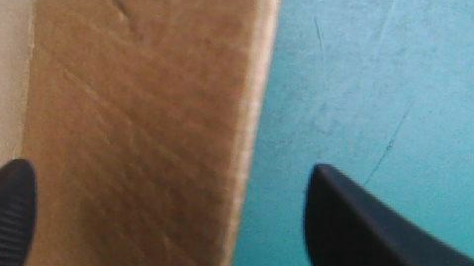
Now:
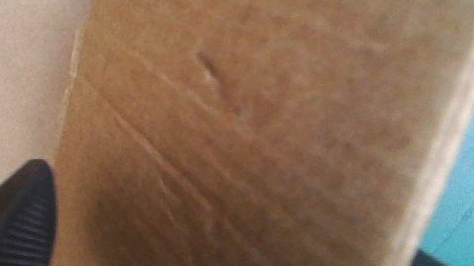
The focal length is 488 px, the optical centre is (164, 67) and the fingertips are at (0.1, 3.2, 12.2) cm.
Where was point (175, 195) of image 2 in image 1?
[109, 122]
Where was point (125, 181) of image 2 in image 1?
[74, 124]
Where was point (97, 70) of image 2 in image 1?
[48, 36]
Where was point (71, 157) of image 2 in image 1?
[35, 117]
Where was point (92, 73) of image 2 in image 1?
[45, 40]
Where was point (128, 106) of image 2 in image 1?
[71, 59]
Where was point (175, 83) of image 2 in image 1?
[101, 29]
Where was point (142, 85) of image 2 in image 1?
[79, 38]
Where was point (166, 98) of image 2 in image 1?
[96, 43]
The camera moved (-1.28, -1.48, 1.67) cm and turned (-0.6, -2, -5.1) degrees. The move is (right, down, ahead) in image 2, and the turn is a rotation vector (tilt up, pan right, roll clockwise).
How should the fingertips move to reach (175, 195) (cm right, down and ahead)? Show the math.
Match in image 1: (109, 122)
Lens distortion: small
Corrected for the turn = (109, 122) rotated by (0.6, 2, 5.1) degrees = (122, 112)
Parallax in y = 112 - 195 = -83 px
Pixels from centre = 112 - 67 = 45 px
Depth = (focal length * move down - pixels from centre * move ahead) / parallax = (488 * (-1.48) - 45 * 1.67) / (-83) = (-722.24 - 75.15) / (-83) = -797.39 / (-83) = 9.6 cm
Right of the camera = (x - centre x) * depth / focal length = (175 - 164) * 9.6 / 488 = 0.2 cm
Down from the camera = (y - centre y) * depth / focal length = (195 - 67) * 9.6 / 488 = 2.5 cm
From the fingertips = (right, down, depth) - fingertips = (0.2, 2.5, 9.6) - (0.1, 3.2, 12.2) = (0.1, -0.7, -2.6) cm
If I closed now, would that point be between the fingertips? maybe
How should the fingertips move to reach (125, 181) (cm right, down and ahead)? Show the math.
Match in image 1: (74, 124)
Lens distortion: small
Corrected for the turn = (74, 124) rotated by (0.6, 2, 5.1) degrees = (87, 111)
Parallax in y = 111 - 181 = -70 px
Pixels from centre = 111 - 67 = 44 px
Depth = (focal length * move down - pixels from centre * move ahead) / parallax = (488 * (-1.48) - 44 * 1.67) / (-70) = (-722.24 - 73.48) / (-70) = -795.72 / (-70) = 11.4 cm
Right of the camera = (x - centre x) * depth / focal length = (125 - 164) * 11.4 / 488 = -0.9 cm
Down from the camera = (y - centre y) * depth / focal length = (181 - 67) * 11.4 / 488 = 2.7 cm
From the fingertips = (right, down, depth) - fingertips = (-0.9, 2.7, 11.4) - (0.1, 3.2, 12.2) = (-1.0, -0.5, -0.8) cm
If I closed now, would that point be between the fingertips? yes
